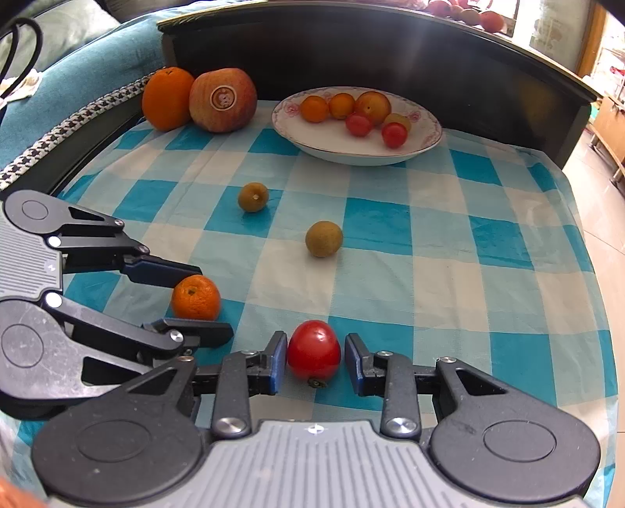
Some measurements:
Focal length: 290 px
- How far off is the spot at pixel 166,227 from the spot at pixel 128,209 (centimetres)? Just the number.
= 6.1
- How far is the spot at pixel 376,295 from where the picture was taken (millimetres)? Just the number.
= 192
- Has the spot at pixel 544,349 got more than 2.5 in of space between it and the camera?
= Yes.
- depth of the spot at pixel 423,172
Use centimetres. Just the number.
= 26.7
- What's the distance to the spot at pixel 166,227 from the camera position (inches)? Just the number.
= 8.9
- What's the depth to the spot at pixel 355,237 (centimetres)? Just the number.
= 22.1
